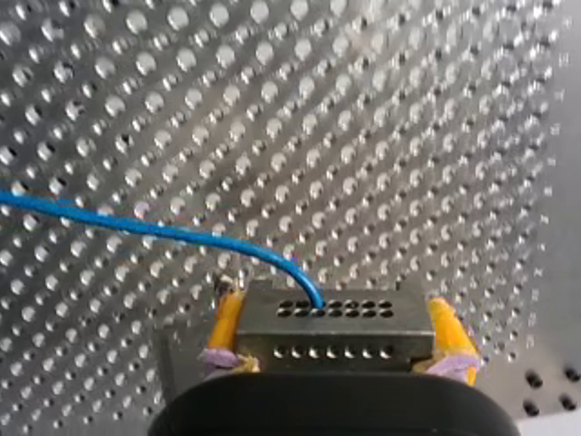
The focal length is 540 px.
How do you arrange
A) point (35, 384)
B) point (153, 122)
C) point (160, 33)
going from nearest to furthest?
point (160, 33) → point (153, 122) → point (35, 384)

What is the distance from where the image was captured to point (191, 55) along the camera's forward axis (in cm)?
29.6

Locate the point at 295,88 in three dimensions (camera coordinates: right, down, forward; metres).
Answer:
(0.003, -0.073, 0.309)

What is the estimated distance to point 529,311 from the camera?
0.386 meters

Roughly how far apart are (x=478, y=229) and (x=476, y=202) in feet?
0.067

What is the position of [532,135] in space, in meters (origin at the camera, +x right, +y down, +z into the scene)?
(0.149, -0.051, 0.330)

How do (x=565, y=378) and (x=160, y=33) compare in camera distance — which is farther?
(x=565, y=378)

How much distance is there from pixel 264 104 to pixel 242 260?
0.328ft

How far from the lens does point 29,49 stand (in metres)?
0.291

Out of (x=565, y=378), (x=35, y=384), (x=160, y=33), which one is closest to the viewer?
(x=160, y=33)

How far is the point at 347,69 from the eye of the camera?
30.5 centimetres

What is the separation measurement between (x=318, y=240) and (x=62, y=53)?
0.575ft

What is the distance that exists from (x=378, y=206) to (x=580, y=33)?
152 mm

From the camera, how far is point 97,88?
30.1cm

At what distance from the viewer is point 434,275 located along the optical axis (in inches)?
14.44

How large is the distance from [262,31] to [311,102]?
47 millimetres

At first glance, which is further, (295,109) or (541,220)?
(541,220)

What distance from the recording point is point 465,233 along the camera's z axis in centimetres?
35.5

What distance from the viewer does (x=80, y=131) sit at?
1.019 feet

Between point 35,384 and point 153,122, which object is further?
point 35,384

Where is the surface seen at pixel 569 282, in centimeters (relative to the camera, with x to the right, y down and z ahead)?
(19.9, 4.6, 37.9)

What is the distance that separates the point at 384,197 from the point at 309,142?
0.059 meters

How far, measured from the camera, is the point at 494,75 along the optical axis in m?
0.312
